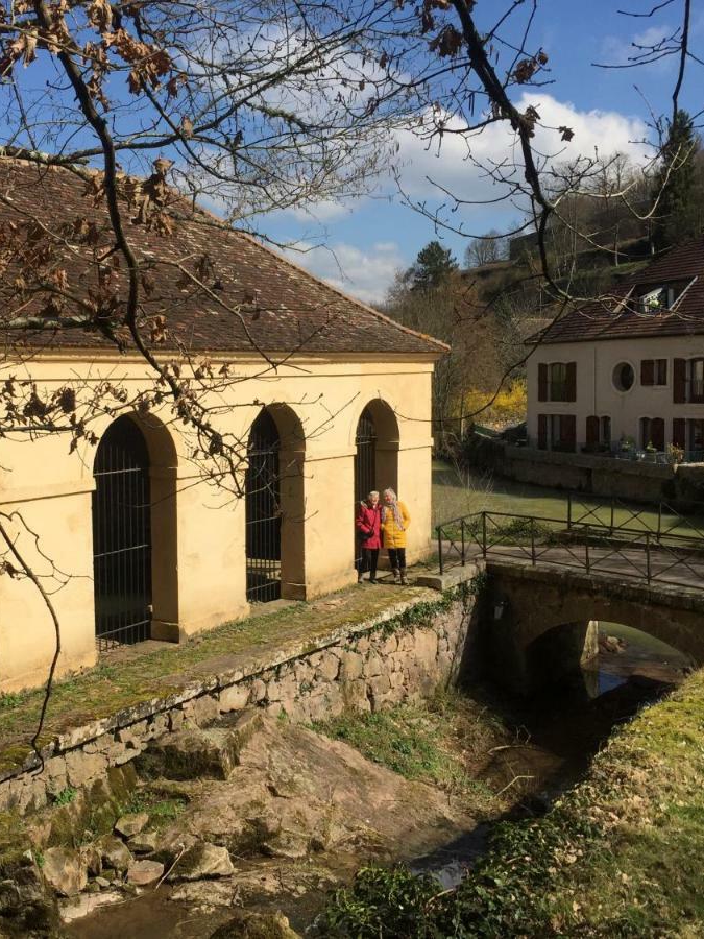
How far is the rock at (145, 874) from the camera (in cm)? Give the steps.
Edge pixels: (125, 873), (164, 873)
Actual size ≈ 36.3 cm
Size in pixels = 164 - 125 = 39 px
Focal length ≈ 960 px
Distance = focal length × actual size / size in pixels = 960 × 36.3 / 39 = 893.5 cm
